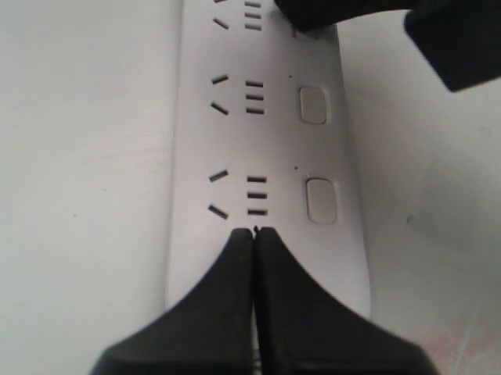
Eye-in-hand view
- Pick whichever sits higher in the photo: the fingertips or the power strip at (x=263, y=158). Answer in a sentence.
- In the photo, the power strip at (x=263, y=158) appears higher than the fingertips.
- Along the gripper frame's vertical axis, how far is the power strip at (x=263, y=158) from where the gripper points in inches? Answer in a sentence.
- Move 1 inch up.
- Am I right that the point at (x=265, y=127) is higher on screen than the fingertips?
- Yes.
